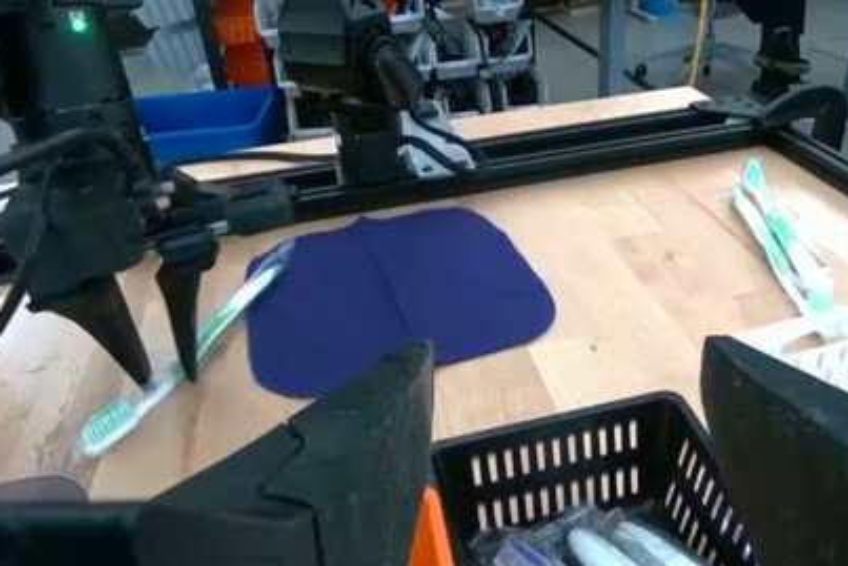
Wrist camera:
Q: What move in the plane normal to the approach direction makes the tool tip face the toothbrush seen at (114, 421) head-on?
A: left 22.1 cm, then down 16.3 cm
